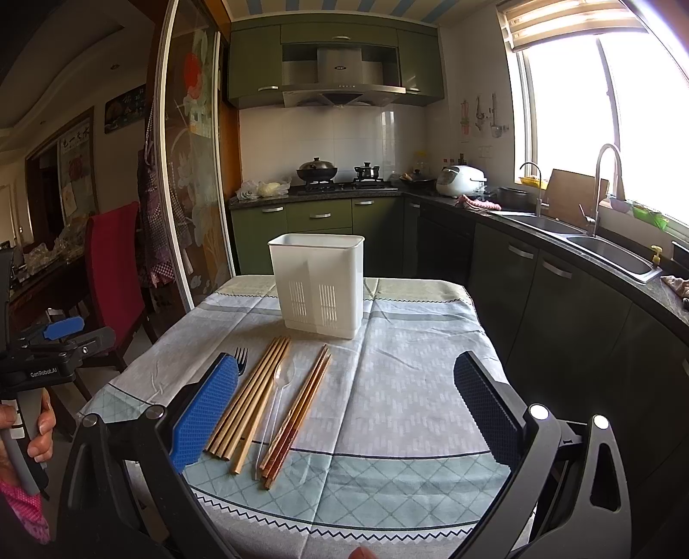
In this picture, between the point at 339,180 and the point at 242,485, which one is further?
the point at 339,180

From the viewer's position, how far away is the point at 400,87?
61.88 inches

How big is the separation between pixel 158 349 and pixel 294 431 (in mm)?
323

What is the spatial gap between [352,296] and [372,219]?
1.622m

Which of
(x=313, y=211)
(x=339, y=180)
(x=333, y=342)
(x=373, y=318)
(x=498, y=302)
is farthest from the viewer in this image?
(x=339, y=180)

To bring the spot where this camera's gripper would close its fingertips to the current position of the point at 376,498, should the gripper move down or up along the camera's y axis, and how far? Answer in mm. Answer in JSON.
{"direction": "down", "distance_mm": 167}

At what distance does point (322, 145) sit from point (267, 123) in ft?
1.772

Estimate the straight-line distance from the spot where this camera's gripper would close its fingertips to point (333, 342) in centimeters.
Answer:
30.4

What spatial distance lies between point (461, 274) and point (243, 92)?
1954 millimetres

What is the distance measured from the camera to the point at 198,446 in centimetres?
7.0

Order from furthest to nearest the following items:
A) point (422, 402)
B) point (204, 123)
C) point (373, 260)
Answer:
point (373, 260)
point (204, 123)
point (422, 402)

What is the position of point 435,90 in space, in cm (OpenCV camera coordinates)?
(78.1, -162.3, 169.2)

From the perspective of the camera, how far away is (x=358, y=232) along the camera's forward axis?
77.23 inches

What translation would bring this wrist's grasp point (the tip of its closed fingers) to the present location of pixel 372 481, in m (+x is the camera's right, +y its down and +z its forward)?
(0.029, 0.159, 0.078)

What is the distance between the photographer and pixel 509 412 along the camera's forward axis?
2.56 inches

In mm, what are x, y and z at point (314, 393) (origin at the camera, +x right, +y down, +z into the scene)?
(-37, 142, 323)

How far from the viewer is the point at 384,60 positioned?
175.4cm

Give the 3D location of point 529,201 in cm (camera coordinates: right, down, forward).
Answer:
(109.1, -48.1, 121.0)

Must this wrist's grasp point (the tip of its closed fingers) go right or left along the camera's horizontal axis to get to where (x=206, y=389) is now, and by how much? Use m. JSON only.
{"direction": "left", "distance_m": 0.051}

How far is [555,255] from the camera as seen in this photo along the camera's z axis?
642mm

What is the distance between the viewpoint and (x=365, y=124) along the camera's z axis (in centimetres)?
210.5

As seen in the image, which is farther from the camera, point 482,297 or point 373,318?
point 482,297

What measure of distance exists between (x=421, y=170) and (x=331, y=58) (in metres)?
1.262

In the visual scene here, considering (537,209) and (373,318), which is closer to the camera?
(373,318)

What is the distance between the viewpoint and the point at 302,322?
0.450m

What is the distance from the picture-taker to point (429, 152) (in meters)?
2.202

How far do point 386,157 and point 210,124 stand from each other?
1.566 m
